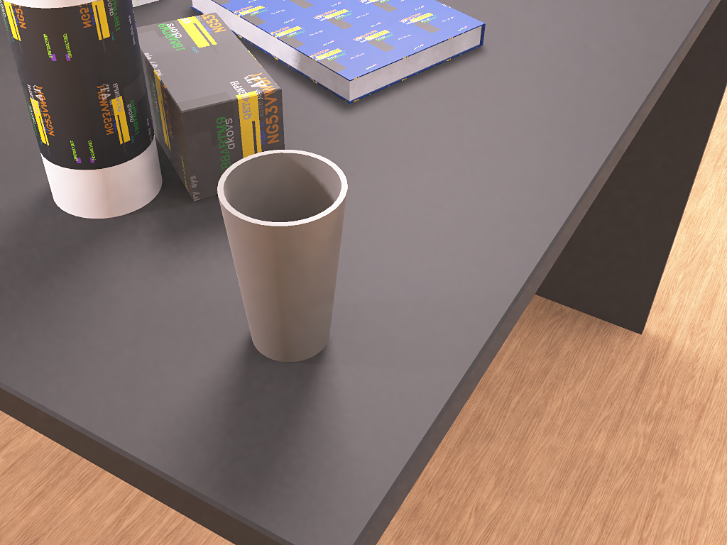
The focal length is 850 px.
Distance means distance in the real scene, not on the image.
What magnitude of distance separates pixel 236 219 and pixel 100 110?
17.0 centimetres

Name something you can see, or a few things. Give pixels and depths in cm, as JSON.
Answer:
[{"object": "cup", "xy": [285, 252], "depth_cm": 41.7}]

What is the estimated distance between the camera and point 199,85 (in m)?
0.569

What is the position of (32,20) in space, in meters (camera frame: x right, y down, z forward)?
(-0.188, -0.143, 0.483)

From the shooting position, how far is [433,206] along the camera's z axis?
59.4 centimetres

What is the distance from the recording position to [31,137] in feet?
2.130

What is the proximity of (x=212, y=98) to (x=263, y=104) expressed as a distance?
0.111 feet

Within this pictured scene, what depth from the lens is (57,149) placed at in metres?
0.543

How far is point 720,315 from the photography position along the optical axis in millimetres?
1717

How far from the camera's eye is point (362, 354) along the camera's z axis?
1.600 feet

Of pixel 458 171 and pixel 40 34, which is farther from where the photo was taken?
pixel 458 171

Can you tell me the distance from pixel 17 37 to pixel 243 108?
143 mm

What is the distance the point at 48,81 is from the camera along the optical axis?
508 mm

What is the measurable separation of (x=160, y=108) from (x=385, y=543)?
917mm

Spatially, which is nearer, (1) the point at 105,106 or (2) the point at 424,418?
(2) the point at 424,418

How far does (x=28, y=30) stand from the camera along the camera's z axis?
488mm

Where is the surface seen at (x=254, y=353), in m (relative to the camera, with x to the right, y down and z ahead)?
(-0.062, 0.047, 0.487)
